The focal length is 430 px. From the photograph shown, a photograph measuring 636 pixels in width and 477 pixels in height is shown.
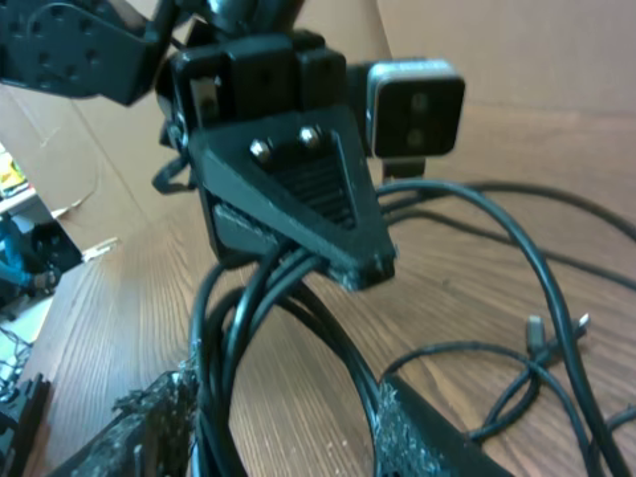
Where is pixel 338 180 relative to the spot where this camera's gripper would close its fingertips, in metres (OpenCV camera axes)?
(0.014, -0.056, 0.069)

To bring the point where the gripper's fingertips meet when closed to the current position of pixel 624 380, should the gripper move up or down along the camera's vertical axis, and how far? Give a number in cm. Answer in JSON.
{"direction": "down", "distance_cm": 4.9}

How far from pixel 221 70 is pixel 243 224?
0.06m

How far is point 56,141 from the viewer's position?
764 millimetres

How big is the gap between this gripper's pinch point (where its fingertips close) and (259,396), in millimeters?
286

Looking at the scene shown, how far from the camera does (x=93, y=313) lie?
629 mm

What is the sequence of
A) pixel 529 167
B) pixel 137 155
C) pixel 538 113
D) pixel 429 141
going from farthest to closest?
pixel 137 155
pixel 538 113
pixel 529 167
pixel 429 141

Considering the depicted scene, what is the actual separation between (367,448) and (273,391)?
0.337 feet

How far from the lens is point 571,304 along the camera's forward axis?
32.0 cm

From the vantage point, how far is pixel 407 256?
44.6 cm

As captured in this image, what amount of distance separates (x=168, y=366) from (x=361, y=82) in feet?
1.19

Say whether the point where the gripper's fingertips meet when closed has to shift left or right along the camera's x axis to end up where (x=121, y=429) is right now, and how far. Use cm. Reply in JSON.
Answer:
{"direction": "left", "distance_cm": 2.4}

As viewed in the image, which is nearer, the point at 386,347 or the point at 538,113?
the point at 386,347

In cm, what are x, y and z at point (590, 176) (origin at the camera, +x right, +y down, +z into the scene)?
(26.8, -6.1, 43.9)

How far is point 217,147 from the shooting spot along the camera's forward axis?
161mm

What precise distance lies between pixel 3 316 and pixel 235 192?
12.572ft

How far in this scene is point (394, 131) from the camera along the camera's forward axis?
0.691ft

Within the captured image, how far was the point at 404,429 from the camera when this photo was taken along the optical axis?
74 millimetres

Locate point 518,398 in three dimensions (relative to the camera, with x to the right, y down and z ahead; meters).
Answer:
(0.125, 0.100, 0.276)

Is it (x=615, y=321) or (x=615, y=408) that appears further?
(x=615, y=321)

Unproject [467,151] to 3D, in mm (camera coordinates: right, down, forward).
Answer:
(199, -117, 589)

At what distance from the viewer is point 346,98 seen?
0.19m

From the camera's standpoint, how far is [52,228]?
3160 millimetres

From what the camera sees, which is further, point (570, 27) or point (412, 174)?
point (570, 27)

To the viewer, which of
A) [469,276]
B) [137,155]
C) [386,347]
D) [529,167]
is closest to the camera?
[386,347]

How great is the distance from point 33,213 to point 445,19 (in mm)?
3454

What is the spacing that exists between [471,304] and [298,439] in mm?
173
